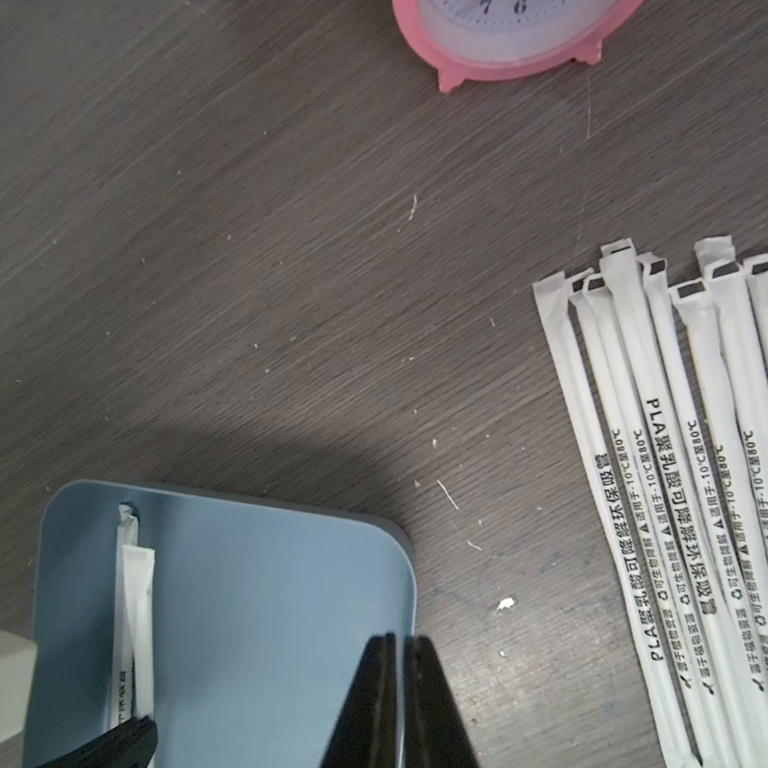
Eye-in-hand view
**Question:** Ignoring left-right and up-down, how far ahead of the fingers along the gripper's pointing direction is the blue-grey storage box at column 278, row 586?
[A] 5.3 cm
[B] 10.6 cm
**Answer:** [B] 10.6 cm

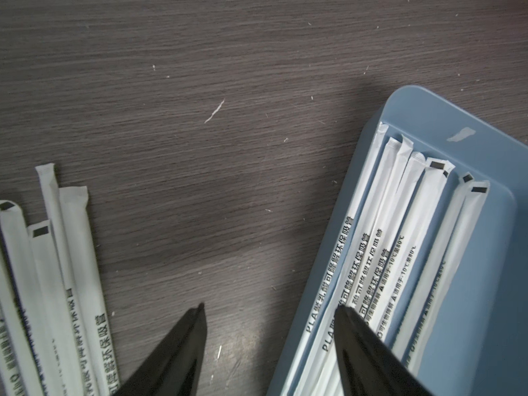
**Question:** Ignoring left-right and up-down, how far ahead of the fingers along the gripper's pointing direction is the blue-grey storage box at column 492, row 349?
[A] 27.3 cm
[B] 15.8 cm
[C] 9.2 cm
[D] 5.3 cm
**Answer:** [D] 5.3 cm

